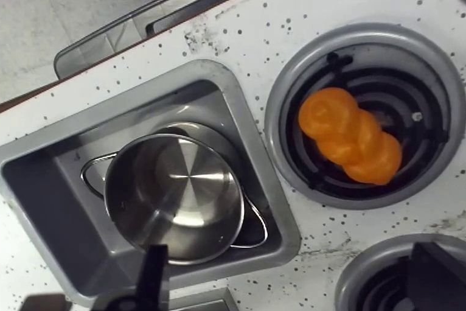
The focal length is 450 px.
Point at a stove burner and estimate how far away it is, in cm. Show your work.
Pixel: (389, 91)
Opposite edges: (288, 110), (439, 154)
Apparent span = sqrt((439 - 288)**2 + (154 - 110)**2) = 157 px
True span ~ 10.3 cm
Distance = focal length * true span / apparent span = 450 * 10.3 / 157 = 29.5 cm
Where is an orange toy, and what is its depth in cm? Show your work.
Pixel: (354, 144)
Opposite edges: (307, 98), (392, 176)
Apparent span = sqrt((392 - 307)**2 + (176 - 98)**2) = 115 px
True span ~ 7.5 cm
Distance = focal length * true span / apparent span = 450 * 7.5 / 115 = 29.3 cm
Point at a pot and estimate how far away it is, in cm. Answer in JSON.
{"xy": [176, 199], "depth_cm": 42.4}
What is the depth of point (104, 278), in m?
0.471
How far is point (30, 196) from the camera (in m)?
0.436
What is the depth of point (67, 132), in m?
0.372
